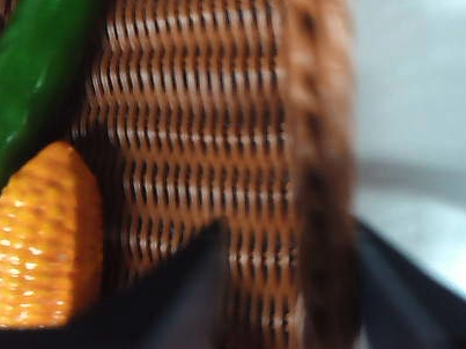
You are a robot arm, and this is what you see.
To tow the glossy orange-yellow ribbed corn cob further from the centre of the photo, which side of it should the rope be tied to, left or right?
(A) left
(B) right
(A) left
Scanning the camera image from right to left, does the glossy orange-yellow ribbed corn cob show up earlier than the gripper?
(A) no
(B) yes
(A) no
